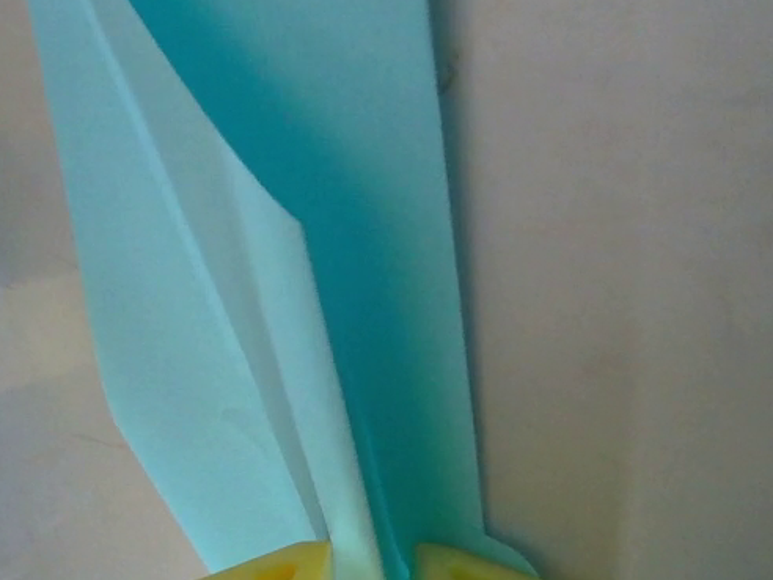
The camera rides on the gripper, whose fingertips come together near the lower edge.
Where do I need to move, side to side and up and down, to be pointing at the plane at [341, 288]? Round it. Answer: left by 0.01 meters, up by 0.04 meters
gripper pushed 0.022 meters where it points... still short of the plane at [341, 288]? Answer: no
